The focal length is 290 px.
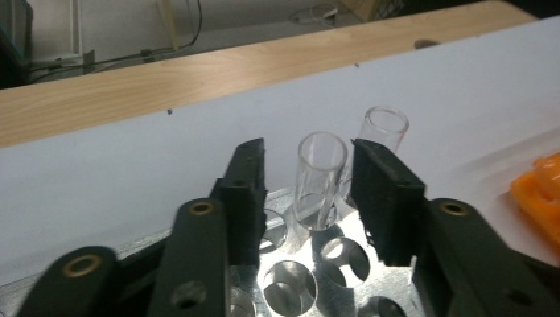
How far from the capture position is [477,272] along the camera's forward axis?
51 mm

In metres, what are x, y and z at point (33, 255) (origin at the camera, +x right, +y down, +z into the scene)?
(-0.145, 0.057, 0.168)

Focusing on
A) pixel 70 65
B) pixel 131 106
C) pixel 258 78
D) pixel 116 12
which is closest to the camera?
pixel 131 106

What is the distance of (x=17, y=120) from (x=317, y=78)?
0.279m

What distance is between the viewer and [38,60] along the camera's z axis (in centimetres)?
131.1

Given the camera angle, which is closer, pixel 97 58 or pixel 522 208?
pixel 522 208

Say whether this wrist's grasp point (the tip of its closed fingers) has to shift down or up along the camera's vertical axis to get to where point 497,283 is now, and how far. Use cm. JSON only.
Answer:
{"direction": "down", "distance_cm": 2.0}

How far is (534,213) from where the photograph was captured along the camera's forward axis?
0.197 m

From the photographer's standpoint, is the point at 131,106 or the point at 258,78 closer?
the point at 131,106

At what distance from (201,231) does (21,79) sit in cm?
148.5

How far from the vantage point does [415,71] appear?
0.315 m

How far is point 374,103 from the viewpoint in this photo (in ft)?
0.908

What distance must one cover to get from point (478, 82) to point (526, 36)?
0.160 m

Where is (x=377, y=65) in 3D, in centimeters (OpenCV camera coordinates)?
(10.8, -10.3, 31.7)

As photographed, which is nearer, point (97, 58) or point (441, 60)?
point (441, 60)

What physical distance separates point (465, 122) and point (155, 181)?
280mm

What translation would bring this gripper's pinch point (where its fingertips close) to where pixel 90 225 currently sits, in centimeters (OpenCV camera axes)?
(-13.0, 4.1, 7.0)

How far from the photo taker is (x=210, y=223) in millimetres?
66

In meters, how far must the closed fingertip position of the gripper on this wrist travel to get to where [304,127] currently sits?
0.141

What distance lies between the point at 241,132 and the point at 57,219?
13.8 centimetres

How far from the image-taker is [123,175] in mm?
205

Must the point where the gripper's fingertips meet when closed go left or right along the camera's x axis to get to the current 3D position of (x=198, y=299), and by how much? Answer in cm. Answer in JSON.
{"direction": "left", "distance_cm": 2.3}

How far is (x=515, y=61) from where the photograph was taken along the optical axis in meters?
0.347

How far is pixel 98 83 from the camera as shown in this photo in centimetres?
29.1

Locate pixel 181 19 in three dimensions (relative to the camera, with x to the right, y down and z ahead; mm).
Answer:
(-491, -697, 1425)

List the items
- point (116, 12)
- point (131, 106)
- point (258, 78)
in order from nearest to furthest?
1. point (131, 106)
2. point (258, 78)
3. point (116, 12)

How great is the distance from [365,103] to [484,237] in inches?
9.03
